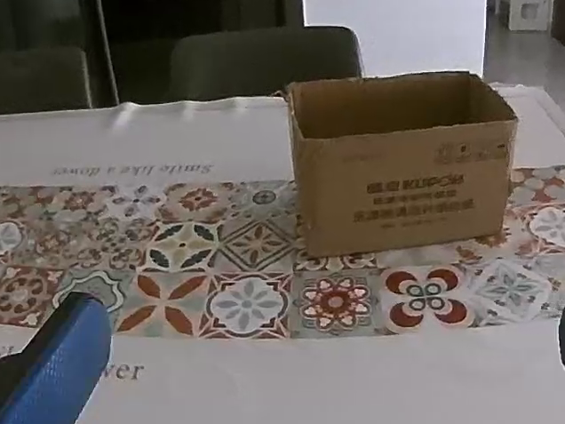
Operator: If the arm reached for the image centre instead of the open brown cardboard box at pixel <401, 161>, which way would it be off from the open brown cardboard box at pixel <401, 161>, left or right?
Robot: left
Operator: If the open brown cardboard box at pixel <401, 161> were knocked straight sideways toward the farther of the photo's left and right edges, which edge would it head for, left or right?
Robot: left
